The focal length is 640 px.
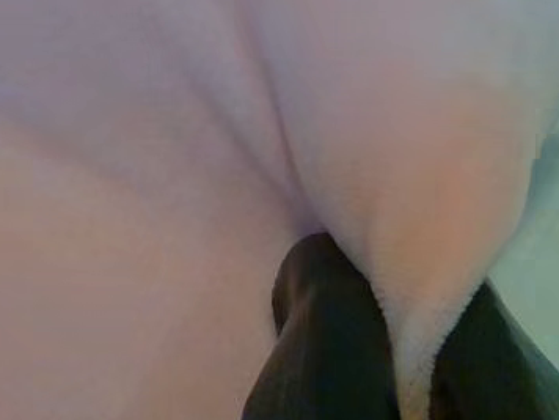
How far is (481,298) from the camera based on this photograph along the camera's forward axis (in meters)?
0.065

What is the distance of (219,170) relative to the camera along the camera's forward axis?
4.13 inches

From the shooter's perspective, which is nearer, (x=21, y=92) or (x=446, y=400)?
(x=446, y=400)

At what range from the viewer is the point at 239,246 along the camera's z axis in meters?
0.104

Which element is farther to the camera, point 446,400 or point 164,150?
point 164,150

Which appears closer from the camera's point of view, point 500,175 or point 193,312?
point 500,175

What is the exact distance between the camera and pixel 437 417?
6.0cm

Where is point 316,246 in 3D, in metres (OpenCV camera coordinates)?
(0.004, 0.004, 0.077)

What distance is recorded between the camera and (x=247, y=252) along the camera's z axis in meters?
0.103

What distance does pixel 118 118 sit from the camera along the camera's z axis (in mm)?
109

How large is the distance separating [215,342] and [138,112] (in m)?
0.040

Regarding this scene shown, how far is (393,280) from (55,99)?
7.1 centimetres

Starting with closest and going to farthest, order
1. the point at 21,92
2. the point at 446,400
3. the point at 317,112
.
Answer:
the point at 446,400
the point at 317,112
the point at 21,92

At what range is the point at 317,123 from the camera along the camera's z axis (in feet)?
0.292

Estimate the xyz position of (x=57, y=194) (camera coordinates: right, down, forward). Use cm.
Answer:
(-3.7, -0.2, 11.0)

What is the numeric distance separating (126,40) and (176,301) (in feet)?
0.144

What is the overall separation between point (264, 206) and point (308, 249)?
2.6 centimetres

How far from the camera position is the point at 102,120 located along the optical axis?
110 mm

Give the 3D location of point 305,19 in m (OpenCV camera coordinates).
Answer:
(0.004, -0.029, 0.098)

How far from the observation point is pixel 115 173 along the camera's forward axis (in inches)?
4.32

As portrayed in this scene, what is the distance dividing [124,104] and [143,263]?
0.087ft

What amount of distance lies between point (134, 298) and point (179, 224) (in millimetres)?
14

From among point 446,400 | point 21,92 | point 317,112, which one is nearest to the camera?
point 446,400
